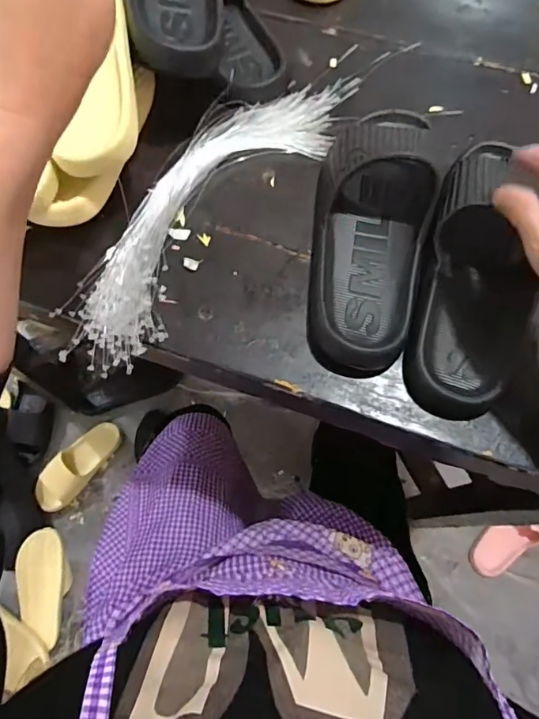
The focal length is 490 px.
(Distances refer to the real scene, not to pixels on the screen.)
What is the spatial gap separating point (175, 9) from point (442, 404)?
425mm

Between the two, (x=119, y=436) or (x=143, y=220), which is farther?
(x=119, y=436)

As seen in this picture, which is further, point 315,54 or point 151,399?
point 151,399

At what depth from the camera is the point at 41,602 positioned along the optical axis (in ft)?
3.584

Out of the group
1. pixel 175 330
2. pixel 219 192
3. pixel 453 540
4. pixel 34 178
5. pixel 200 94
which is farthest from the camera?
pixel 453 540

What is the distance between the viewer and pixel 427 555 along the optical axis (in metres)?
1.243

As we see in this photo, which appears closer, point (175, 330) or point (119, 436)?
point (175, 330)

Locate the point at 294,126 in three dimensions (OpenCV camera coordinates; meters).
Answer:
(0.026, -0.243, 0.510)

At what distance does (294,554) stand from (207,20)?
529 mm

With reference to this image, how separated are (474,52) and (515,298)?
0.345m

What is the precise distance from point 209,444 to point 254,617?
1.532 ft

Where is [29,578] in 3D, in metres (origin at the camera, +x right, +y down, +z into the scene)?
(-0.539, 0.493, 1.099)

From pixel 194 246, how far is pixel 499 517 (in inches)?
23.70

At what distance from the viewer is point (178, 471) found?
0.729 metres

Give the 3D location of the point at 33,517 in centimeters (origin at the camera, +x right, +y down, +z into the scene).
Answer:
(-56.8, 38.2, 117.8)

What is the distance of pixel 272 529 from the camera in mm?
600

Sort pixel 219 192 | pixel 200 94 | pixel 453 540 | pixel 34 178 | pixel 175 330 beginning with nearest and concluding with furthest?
pixel 34 178
pixel 175 330
pixel 219 192
pixel 200 94
pixel 453 540

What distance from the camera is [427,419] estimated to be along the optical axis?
0.402 meters

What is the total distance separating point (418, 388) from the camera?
15.70 inches

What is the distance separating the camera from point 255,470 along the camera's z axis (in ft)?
4.300

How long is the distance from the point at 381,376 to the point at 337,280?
92mm

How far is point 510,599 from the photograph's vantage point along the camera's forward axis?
128.6 centimetres

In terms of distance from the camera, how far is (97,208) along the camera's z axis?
18.25 inches
